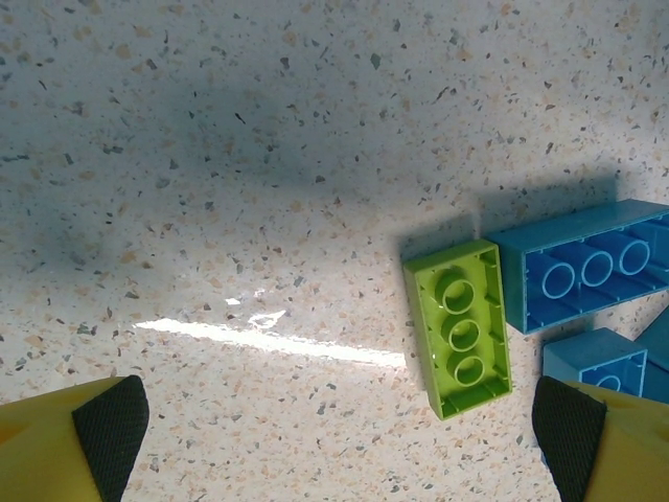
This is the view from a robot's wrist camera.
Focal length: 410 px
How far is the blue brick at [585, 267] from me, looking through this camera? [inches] around 5.8 inches
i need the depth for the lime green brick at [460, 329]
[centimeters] around 15.2 centimeters
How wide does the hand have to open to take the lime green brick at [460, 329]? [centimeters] around 3.3 centimeters
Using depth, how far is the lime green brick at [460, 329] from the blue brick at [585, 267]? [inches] around 2.0 inches
